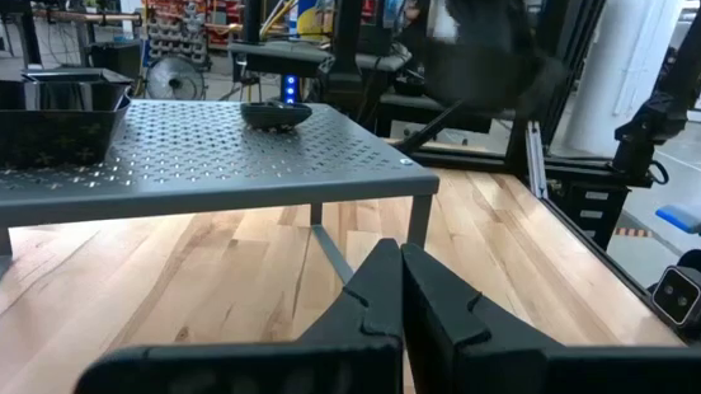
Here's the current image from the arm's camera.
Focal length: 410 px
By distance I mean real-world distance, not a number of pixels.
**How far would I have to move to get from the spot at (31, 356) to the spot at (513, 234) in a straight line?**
roughly 51.9 cm

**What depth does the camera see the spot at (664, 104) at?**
roughly 75.2 cm

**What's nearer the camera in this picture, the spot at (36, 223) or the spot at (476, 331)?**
the spot at (476, 331)

